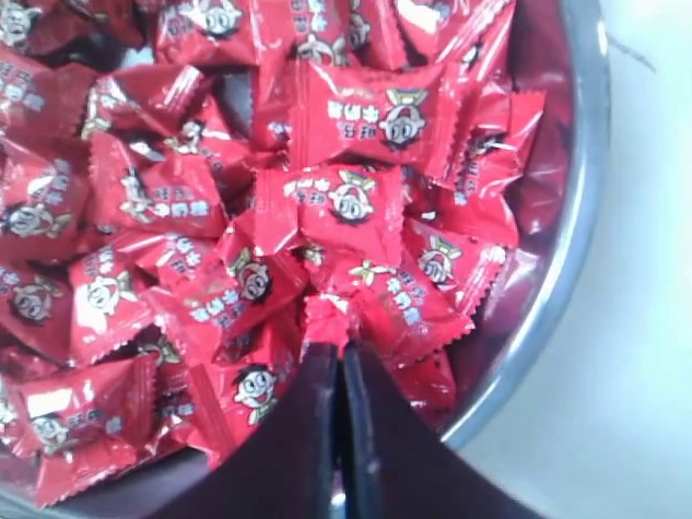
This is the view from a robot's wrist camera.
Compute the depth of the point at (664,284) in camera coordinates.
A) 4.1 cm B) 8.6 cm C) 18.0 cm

C

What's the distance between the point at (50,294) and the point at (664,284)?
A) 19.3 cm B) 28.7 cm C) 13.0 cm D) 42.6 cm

A

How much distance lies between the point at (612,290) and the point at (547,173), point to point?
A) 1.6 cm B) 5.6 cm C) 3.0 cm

B

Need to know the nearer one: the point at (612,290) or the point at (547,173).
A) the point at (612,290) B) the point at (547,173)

B

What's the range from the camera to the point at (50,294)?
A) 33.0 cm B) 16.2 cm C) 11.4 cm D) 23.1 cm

B

